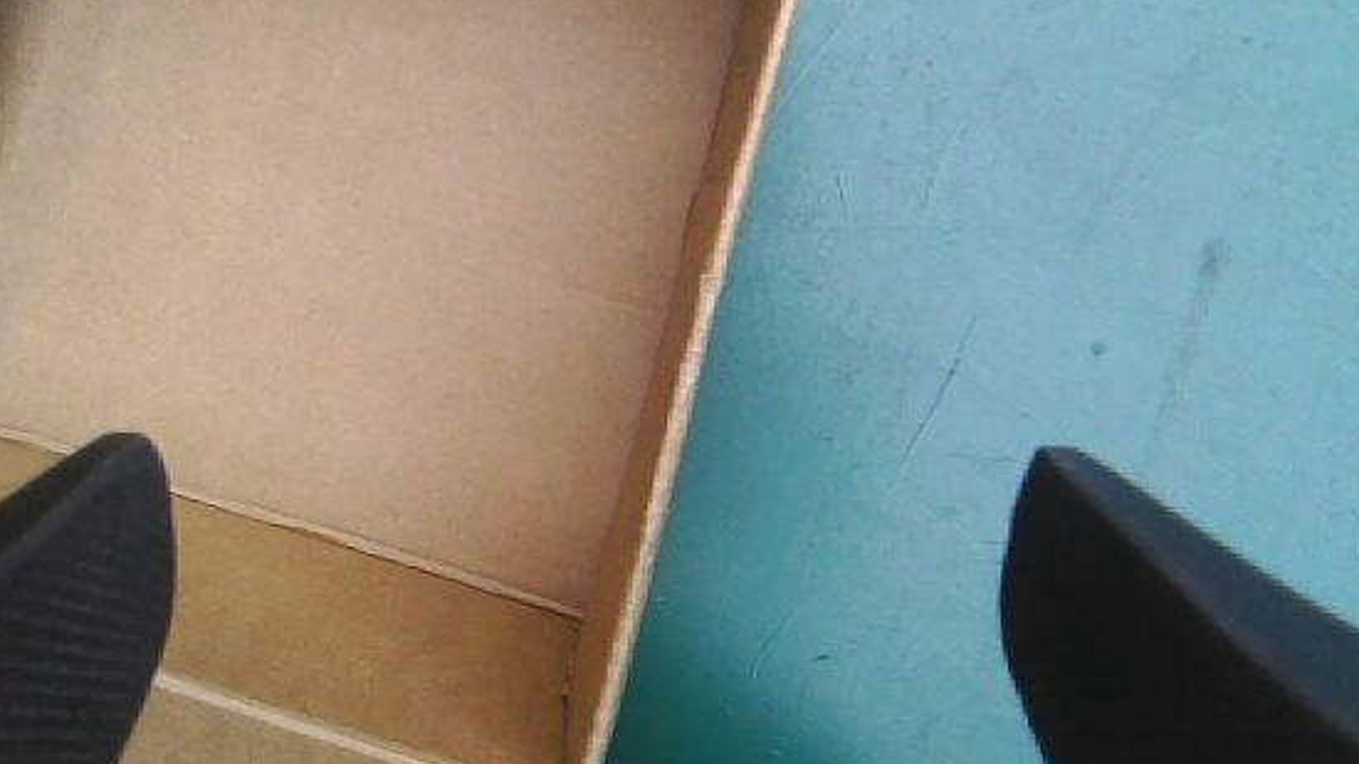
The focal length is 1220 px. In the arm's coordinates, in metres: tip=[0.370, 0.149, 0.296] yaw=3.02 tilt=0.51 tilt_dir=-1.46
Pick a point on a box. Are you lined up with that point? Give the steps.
Box: at (337, 174)
Going straight down, the gripper lands at: (673, 428)
Offset right in the image: about -0.095 m
Offset up in the image: about 0.067 m
Image right, in the arm's axes = (cos(yaw), sin(yaw)) = (cos(3.02), sin(3.02)) = (-0.993, 0.121)
Image up, in the arm's axes = (-sin(yaw), cos(yaw)) = (-0.121, -0.993)
Move = offset right * image right + offset up * image up = -0.095 * (-0.993, 0.121) + 0.067 * (-0.121, -0.993) = (0.086, -0.078) m
Target = tip + move = (0.370, 0.149) + (0.086, -0.078) = (0.456, 0.071) m
Length of the move = sqrt(0.086^2 + (-0.078)^2) = 0.116 m
Lined up (within 0.02 m)? 0.116 >= 0.02, so no
